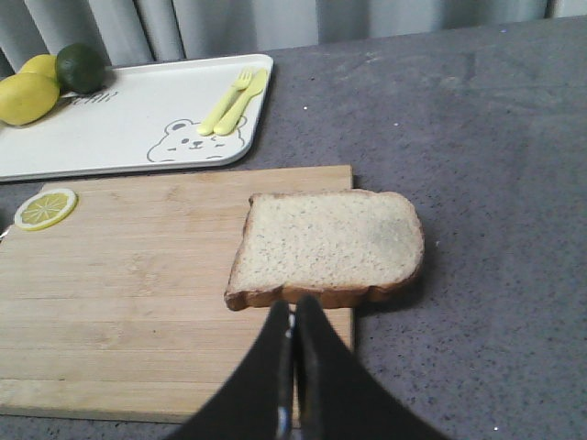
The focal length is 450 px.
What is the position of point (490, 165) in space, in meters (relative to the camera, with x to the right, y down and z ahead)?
(0.186, -0.041, 0.423)

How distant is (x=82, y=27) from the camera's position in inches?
30.00

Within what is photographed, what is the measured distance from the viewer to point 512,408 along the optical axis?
262 mm

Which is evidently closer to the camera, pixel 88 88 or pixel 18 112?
pixel 18 112

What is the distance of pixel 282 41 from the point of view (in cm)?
74.0

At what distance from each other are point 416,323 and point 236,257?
137 mm

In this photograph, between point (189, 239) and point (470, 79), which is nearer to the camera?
point (189, 239)

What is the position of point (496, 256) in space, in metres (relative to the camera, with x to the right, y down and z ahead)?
(0.156, 0.035, 0.344)

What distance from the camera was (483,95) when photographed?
0.51 meters

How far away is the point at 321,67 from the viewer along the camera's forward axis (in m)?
0.64

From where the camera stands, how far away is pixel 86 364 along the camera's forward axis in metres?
0.31

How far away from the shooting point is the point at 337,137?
498 millimetres

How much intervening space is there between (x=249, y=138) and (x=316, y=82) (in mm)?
166

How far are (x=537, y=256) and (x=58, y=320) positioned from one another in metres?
0.36

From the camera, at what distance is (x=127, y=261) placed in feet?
1.24

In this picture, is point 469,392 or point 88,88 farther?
point 88,88

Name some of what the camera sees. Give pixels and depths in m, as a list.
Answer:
- bread [327, 246]: 0.333 m
- cutting board [138, 276]: 0.363 m

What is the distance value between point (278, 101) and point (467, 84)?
9.03 inches
